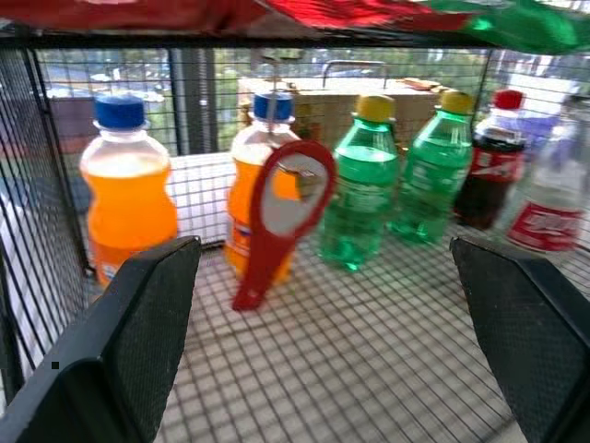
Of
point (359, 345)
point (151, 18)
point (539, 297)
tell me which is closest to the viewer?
point (539, 297)

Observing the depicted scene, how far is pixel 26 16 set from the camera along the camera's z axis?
8.2 centimetres

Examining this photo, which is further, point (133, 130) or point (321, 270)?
point (321, 270)

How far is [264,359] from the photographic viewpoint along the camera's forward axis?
0.25 m

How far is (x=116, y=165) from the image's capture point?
0.22 metres

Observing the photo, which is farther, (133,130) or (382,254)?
(382,254)

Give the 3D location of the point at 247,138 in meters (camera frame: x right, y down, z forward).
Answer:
(-0.037, -0.065, 0.280)

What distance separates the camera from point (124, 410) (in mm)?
61

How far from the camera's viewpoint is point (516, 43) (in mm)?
162

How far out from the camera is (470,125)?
35.6 cm

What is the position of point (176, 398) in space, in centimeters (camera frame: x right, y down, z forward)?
(-7.4, 10.8, 22.3)

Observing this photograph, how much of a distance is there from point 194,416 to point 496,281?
19.7 centimetres

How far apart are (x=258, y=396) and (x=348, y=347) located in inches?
3.01

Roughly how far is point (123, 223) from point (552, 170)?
12.18 inches

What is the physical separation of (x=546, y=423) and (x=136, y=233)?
0.23 m

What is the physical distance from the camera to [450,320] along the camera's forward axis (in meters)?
0.30

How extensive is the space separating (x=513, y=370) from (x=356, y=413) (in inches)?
6.89

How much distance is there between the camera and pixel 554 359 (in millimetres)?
63

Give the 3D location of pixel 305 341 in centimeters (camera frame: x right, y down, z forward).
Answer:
(0.7, 8.8, 27.2)

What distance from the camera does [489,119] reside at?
1.361 ft

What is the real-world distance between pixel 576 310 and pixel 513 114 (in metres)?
0.41

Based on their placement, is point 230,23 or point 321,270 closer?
point 230,23

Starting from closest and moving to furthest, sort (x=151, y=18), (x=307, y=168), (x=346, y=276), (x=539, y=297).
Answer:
(x=539, y=297) → (x=151, y=18) → (x=307, y=168) → (x=346, y=276)
